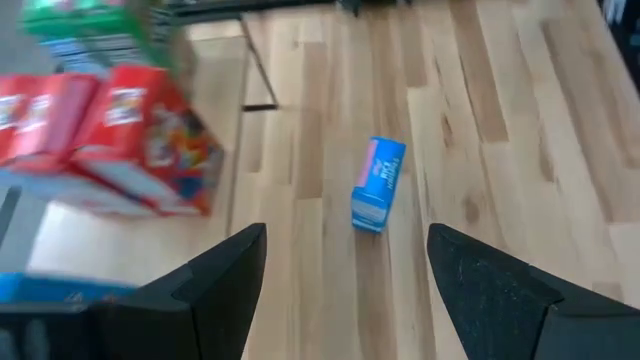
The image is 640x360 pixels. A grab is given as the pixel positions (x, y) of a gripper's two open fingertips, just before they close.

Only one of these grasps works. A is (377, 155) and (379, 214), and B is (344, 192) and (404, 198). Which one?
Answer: B

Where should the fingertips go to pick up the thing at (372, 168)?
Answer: [[353, 172], [406, 188]]

